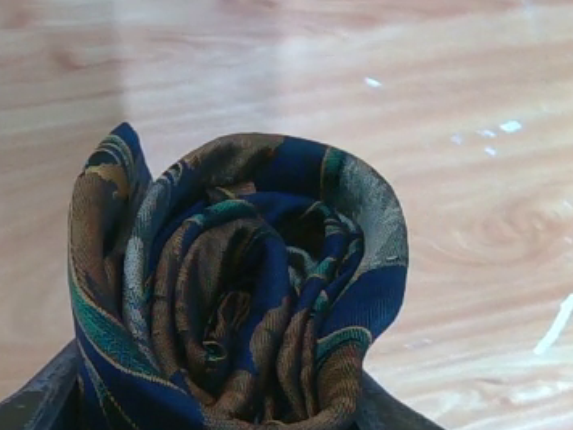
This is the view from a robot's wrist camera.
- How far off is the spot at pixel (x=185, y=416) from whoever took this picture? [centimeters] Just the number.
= 9.3
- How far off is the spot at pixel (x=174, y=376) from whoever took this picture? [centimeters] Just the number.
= 10.3
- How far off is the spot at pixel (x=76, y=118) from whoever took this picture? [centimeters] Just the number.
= 23.6
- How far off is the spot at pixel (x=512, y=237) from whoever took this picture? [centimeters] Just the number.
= 32.6
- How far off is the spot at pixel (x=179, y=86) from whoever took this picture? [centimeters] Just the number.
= 24.8
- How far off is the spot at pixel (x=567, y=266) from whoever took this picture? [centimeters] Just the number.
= 34.4
